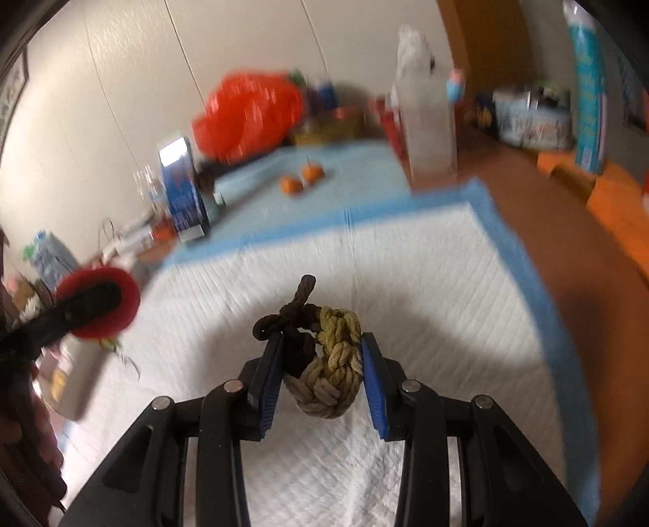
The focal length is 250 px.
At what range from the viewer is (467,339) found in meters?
0.15

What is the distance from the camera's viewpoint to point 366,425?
0.424 ft

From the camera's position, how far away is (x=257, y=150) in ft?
1.56

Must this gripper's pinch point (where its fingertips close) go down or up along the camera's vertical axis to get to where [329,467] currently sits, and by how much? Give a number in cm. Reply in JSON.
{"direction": "down", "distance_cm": 7.8}

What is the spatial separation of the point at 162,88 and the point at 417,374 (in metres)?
0.99

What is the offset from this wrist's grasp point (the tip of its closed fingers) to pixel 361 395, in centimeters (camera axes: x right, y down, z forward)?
(2.4, 4.1, 1.6)

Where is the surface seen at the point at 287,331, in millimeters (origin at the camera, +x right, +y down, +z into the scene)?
(-16, 27, 113)

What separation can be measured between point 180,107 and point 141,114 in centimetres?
18.3

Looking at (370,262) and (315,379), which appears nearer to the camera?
(315,379)

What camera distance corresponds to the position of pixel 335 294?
21.3 centimetres

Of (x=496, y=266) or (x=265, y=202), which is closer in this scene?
(x=496, y=266)

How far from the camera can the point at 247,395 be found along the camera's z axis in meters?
0.07

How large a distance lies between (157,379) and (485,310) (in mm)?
301

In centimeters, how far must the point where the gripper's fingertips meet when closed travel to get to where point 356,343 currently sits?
2.2

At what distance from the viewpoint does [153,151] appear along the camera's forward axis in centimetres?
69.6

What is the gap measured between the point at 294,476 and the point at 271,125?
0.53 metres

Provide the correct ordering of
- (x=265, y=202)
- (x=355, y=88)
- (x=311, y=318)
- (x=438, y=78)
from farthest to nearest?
(x=355, y=88) → (x=265, y=202) → (x=438, y=78) → (x=311, y=318)

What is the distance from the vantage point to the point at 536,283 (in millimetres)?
148

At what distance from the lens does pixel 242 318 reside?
0.22 metres

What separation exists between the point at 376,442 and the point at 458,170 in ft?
1.19

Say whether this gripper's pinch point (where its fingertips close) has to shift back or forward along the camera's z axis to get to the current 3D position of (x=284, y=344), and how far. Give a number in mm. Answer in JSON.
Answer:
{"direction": "back", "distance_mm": 21}

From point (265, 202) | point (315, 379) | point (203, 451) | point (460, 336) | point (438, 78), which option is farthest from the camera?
point (265, 202)

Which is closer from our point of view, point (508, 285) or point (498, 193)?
point (508, 285)

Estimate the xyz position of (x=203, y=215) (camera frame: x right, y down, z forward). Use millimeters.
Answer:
(-199, -98, 378)

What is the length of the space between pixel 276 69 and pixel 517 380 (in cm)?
82.7

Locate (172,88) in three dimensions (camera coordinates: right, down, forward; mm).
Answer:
(-493, -610, 541)

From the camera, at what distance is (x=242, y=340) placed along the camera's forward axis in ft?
0.67
